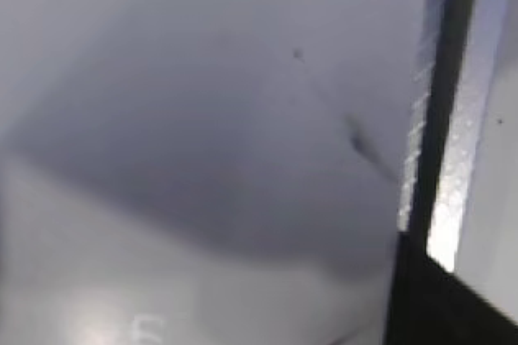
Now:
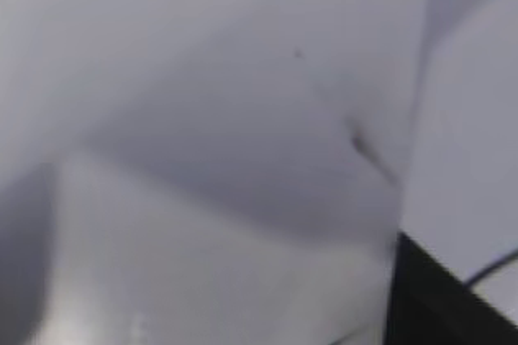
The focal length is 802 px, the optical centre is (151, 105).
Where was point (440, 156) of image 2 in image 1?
out of view
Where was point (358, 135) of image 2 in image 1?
moved
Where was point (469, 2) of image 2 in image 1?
out of view
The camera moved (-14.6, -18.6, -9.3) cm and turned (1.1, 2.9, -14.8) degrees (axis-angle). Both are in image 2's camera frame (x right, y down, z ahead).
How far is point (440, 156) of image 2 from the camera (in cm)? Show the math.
In image 1: out of view, so can't triangulate
Estimated depth ≈ 15.9 cm
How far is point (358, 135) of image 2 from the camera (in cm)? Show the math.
In image 1: it moved, so can't triangulate
Estimated depth ≈ 9.4 cm
